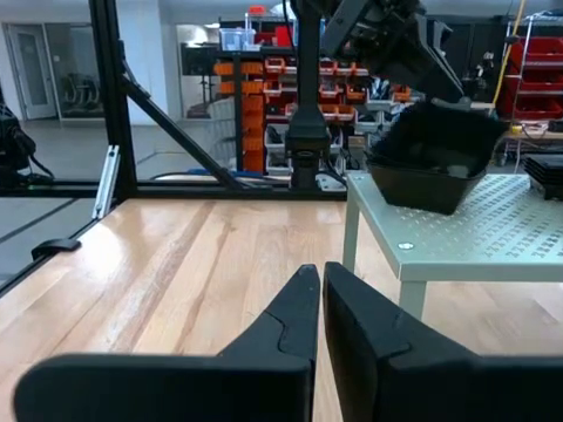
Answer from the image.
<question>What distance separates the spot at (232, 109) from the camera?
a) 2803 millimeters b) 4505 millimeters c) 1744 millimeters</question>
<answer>a) 2803 millimeters</answer>
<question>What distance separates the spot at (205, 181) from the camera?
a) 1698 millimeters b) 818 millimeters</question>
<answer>b) 818 millimeters</answer>
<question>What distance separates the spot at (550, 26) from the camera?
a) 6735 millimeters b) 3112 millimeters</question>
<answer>b) 3112 millimeters</answer>
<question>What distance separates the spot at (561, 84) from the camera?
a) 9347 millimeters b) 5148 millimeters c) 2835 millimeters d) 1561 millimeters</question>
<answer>c) 2835 millimeters</answer>
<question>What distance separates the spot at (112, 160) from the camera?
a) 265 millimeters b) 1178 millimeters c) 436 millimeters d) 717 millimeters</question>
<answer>d) 717 millimeters</answer>
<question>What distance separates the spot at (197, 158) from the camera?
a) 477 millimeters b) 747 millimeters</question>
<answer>b) 747 millimeters</answer>
